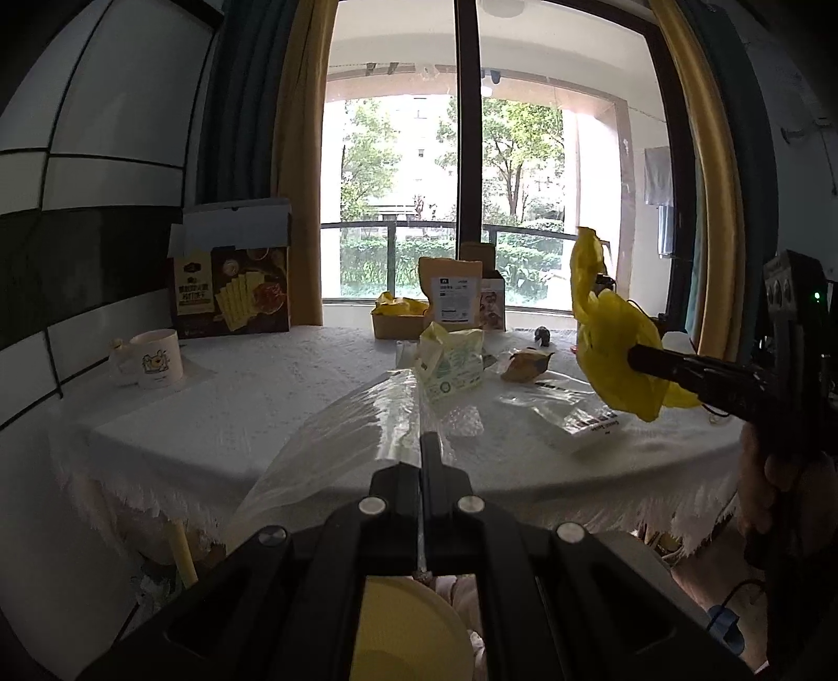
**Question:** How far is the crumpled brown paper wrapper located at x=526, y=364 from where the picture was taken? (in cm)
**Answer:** around 47.2 centimetres

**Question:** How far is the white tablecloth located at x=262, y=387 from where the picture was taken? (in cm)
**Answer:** around 45.5 centimetres

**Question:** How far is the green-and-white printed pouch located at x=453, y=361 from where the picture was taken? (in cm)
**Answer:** around 43.0 centimetres

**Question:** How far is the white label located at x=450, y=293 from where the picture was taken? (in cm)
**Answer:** around 65.5 centimetres

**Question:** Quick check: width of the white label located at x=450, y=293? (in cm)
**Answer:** around 8.7 centimetres

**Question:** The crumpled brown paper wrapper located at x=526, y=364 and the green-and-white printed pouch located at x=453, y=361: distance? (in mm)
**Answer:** around 126 millimetres

